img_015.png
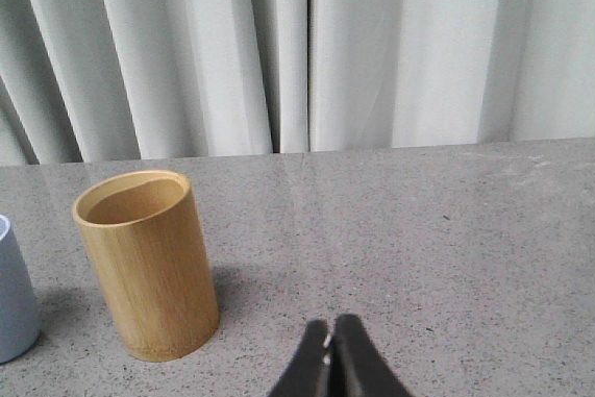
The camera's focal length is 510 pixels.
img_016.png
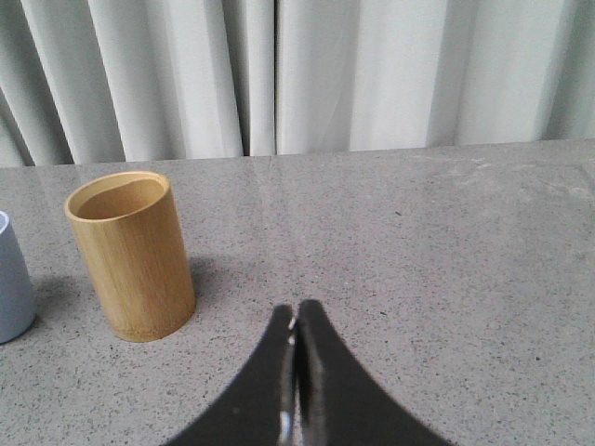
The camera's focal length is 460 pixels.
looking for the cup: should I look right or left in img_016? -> left
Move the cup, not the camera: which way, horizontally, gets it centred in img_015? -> right
